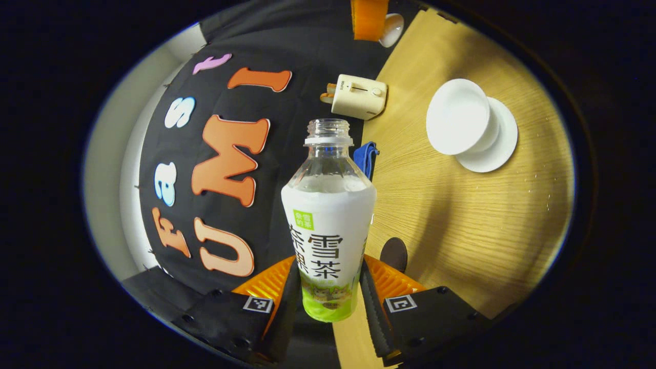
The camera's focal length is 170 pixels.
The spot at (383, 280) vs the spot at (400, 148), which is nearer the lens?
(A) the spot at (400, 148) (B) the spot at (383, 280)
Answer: B
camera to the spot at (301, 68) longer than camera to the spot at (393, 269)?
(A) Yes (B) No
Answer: A
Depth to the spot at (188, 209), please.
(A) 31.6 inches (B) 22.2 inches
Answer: B
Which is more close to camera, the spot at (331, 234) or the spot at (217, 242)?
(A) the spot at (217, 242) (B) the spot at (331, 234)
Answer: B
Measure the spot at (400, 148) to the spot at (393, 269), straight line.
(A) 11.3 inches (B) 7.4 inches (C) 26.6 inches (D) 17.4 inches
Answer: A
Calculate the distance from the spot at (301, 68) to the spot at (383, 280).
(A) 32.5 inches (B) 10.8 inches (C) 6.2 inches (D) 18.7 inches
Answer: A
